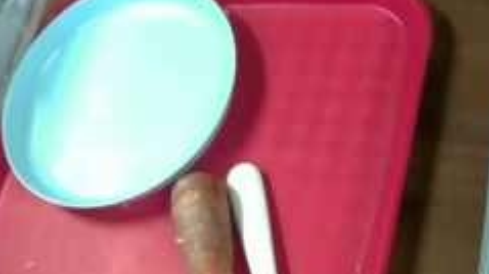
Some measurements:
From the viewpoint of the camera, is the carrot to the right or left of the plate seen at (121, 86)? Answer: right
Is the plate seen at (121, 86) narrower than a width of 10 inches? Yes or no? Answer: yes
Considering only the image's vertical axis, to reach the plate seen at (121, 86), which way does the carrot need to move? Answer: up
